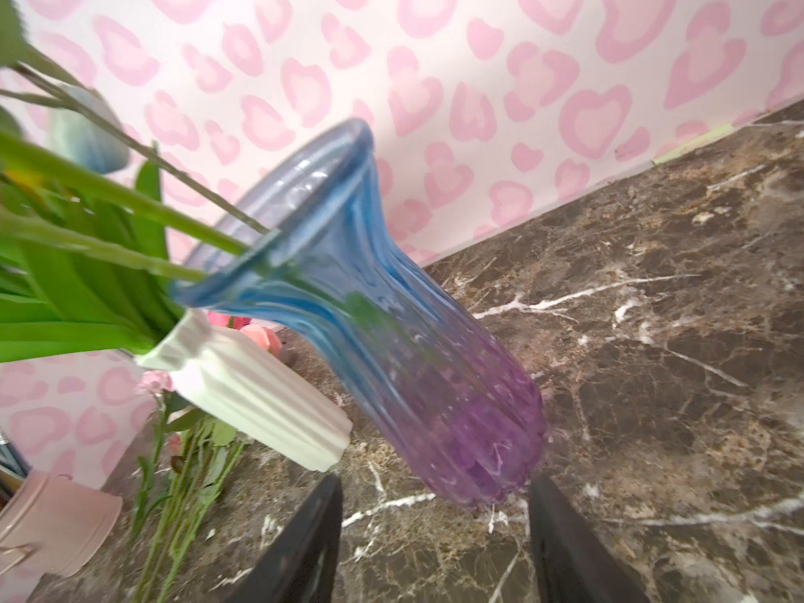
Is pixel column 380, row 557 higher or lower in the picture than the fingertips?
Lower.
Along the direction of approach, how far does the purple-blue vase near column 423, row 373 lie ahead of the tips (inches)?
2.9 inches.
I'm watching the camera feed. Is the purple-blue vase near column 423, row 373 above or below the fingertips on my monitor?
Above.
